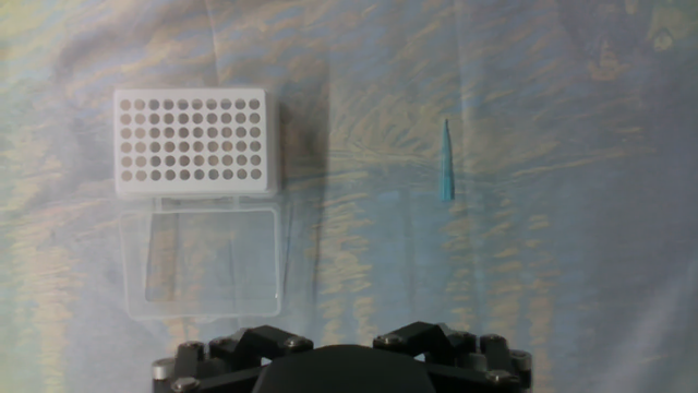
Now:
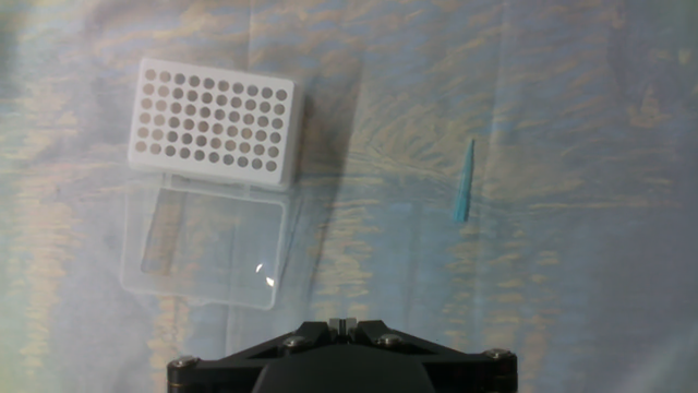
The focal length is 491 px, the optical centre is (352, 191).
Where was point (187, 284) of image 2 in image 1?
[193, 304]
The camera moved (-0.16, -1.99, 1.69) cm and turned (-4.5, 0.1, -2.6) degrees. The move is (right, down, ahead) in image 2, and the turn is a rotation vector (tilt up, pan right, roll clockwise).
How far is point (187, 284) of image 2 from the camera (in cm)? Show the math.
In image 1: (193, 304)
Lens distortion: small
Without the rotation = (193, 304) rotated by (4.5, -0.1, 2.6) degrees = (190, 257)
Parallax in y = 257 - 284 = -27 px
Pixels from centre = 257 - 191 = 66 px
Depth = (focal length * move down - pixels from centre * move ahead) / parallax = (491 * (-1.99) - 66 * 1.69) / (-27) = (-977.09 - 111.54) / (-27) = -1088.63 / (-27) = 40.3 cm
